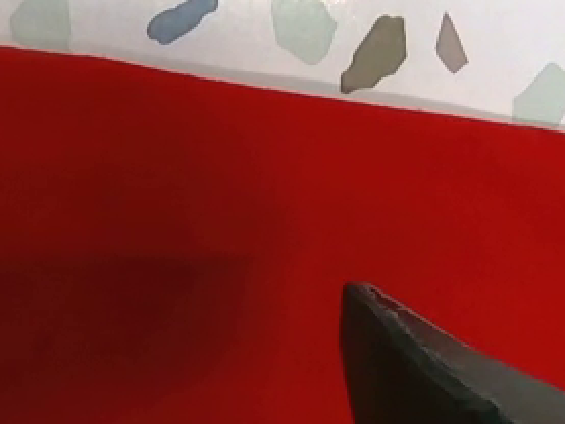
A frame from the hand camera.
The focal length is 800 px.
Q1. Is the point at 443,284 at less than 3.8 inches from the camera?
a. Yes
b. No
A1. b. No

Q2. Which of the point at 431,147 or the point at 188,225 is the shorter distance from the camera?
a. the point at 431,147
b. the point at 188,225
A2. b. the point at 188,225

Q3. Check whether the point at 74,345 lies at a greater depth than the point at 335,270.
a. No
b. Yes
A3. a. No

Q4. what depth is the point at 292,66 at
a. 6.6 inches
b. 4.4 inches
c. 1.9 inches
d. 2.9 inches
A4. a. 6.6 inches

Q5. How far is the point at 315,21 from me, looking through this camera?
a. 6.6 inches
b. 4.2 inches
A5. a. 6.6 inches

